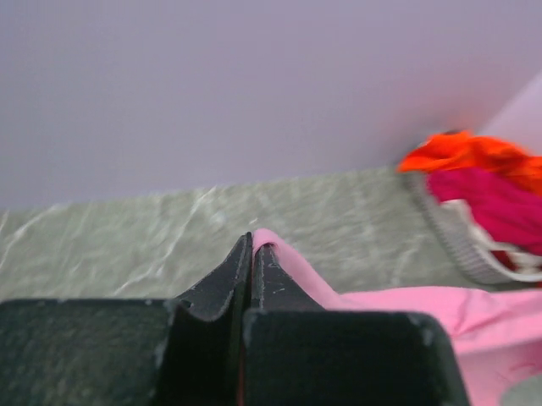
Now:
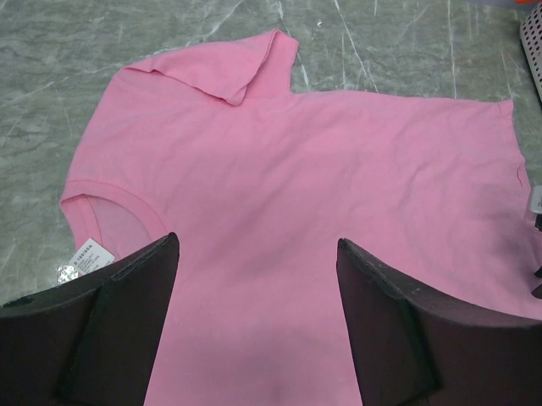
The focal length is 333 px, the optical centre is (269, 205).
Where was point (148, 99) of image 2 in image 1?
hidden
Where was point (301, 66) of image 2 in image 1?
hidden
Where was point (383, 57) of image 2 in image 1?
[309, 234]
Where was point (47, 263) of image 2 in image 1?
out of view
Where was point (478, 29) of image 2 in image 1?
[378, 188]
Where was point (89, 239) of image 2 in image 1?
out of view
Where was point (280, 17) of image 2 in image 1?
[221, 224]
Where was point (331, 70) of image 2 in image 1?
hidden
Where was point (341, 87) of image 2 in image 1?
hidden
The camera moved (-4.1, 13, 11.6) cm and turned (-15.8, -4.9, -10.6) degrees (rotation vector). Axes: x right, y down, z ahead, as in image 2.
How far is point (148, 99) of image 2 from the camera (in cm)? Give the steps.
Same point in image 1: hidden, so can't triangulate
Depth ≈ 38.5 cm
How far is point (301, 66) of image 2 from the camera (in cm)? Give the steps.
Same point in image 1: hidden, so can't triangulate
Depth ≈ 45.9 cm
